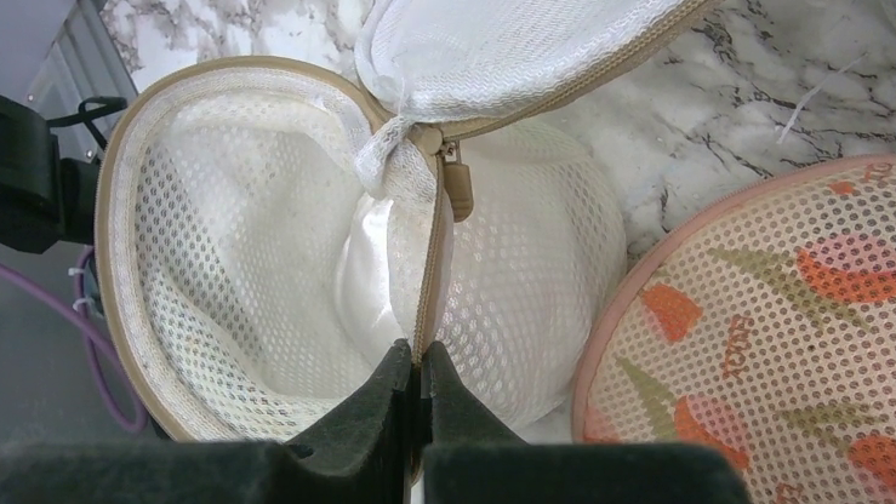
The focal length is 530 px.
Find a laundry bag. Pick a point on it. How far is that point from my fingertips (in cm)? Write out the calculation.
Where the fingertips would meet: pixel (418, 349), depth ≈ 14.9 cm
Laundry bag: pixel (308, 238), depth ≈ 24.1 cm
Ahead = object depth - fingertip depth = 24.1 - 14.9 = 9.2 cm
Right of the fingertips ≈ -5.5 cm
Down from the fingertips ≈ -4.0 cm
Straight-line distance = √(ahead² + right² + down²) = √(9.2² + (-5.5)² + (-4.0)²) = 11.4 cm
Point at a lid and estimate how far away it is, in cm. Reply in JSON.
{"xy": [475, 59], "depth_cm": 13.1}
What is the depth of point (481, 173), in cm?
19.0
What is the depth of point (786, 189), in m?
0.173
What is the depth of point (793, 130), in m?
0.210
